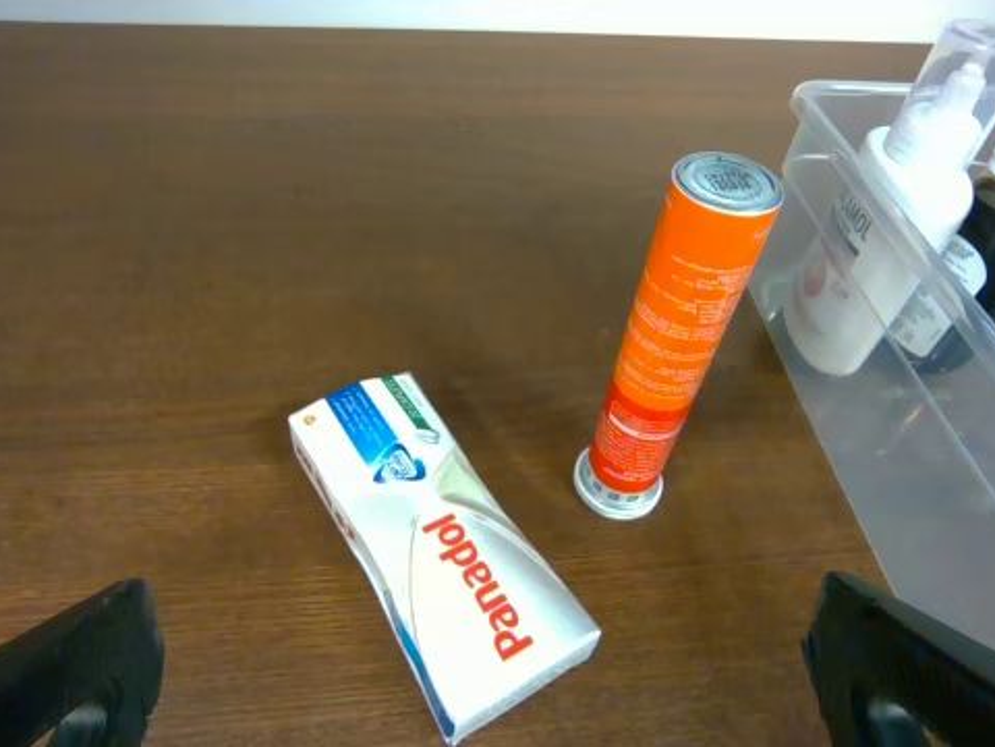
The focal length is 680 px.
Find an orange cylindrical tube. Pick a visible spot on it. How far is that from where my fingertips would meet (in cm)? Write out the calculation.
Where the fingertips would meet: at (483, 613), depth ≈ 9.5 cm
Orange cylindrical tube: at (726, 194), depth ≈ 16.0 cm
Forward = object depth - fingertip depth = 16.0 - 9.5 = 6.5 cm
Right of the fingertips ≈ 5.7 cm
Down from the fingertips ≈ -7.7 cm
Distance = sqrt(forward^2 + right^2 + down^2) = sqrt(6.5^2 + 5.7^2 + (-7.7)^2) = 11.6 cm
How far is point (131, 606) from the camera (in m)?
0.088
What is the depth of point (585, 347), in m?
0.319
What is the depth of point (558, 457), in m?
0.275
